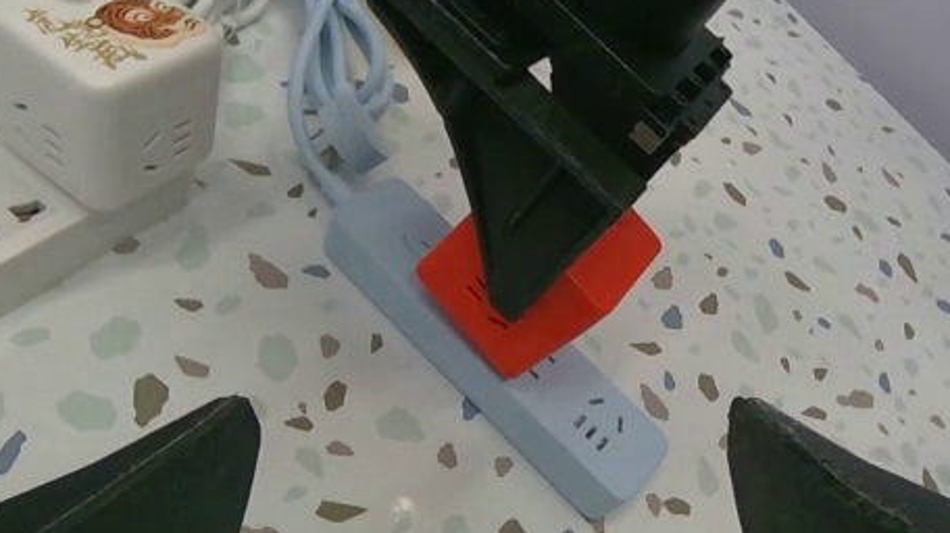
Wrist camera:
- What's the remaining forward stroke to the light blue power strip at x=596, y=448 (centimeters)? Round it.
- 9 centimetres
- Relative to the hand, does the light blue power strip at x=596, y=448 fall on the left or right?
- right
